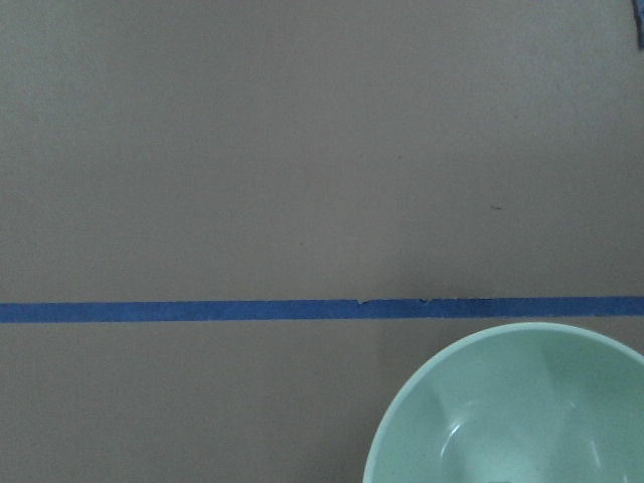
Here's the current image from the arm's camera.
Input: I want to know how far the spot at [77, 254] is from the camera. (Unit: centimeters)
Output: 23.4
Input: Using depth, how far is the spot at [268, 335] from the spot at [602, 321] (centimeters)?
Output: 15.9
Input: What's the range from the camera to the spot at [602, 321] (centimeters)?
Output: 22.2
